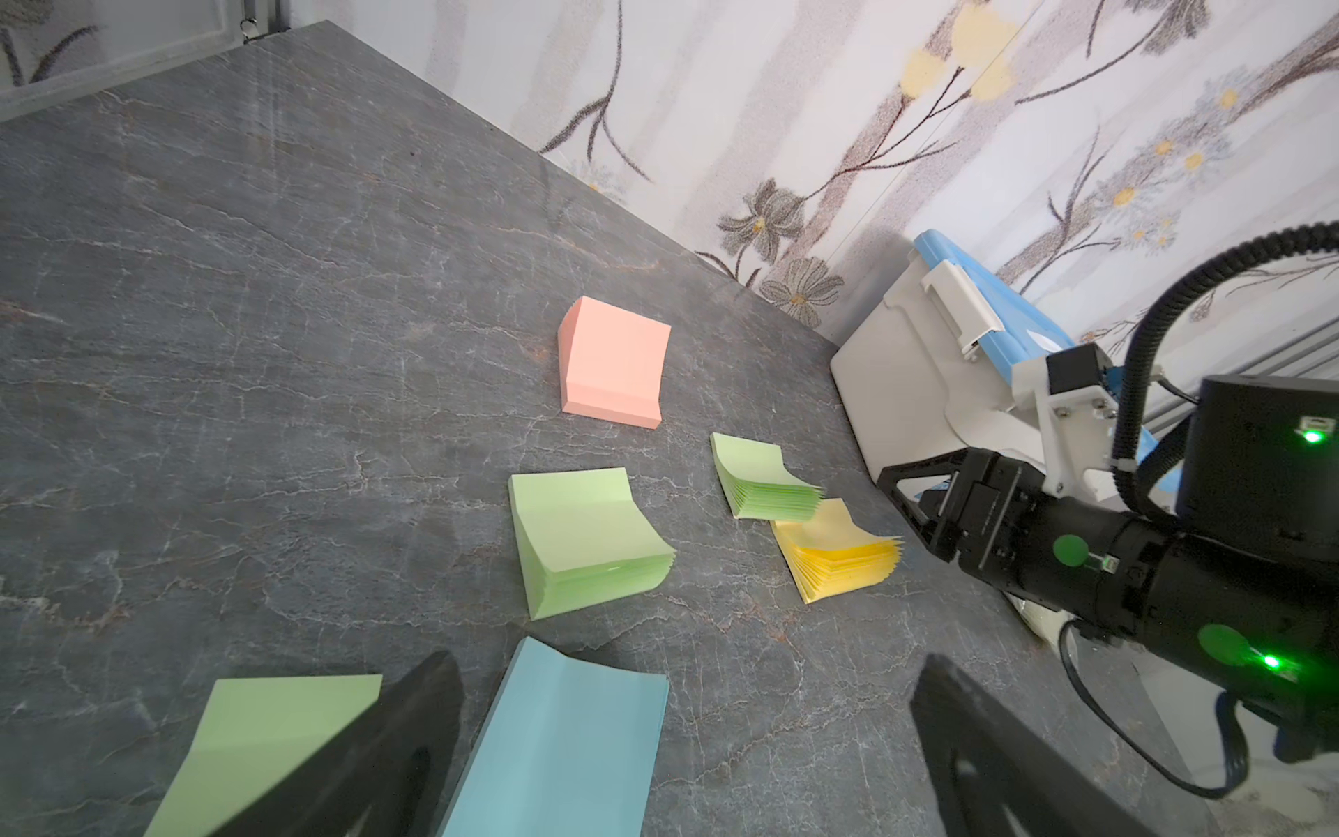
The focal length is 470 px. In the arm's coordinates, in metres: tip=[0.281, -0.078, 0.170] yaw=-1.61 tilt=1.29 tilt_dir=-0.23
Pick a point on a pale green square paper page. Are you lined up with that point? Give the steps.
Pale green square paper page: pixel (272, 719)
Where the gripper would land if lowered straight down: (478, 782)
Gap right in the picture ≈ -0.074 m
Gap up in the picture ≈ 0.011 m
Picture right, in the arm's axes = (cos(yaw), sin(yaw)) = (cos(-1.61), sin(-1.61)) = (-0.039, -0.999)
Picture up, in the arm's axes = (-sin(yaw), cos(yaw)) = (0.999, -0.039)
Move = gap right × picture right + gap up × picture up = -0.074 × (-0.039, -0.999) + 0.011 × (0.999, -0.039) = (0.014, 0.073) m
New position = tip + move = (0.281, -0.078) + (0.014, 0.073) = (0.295, -0.005) m
Length of the move = √(0.014² + 0.073²) = 0.074 m
Lined up (within 0.02 m)? 0.074 ≥ 0.02, so no
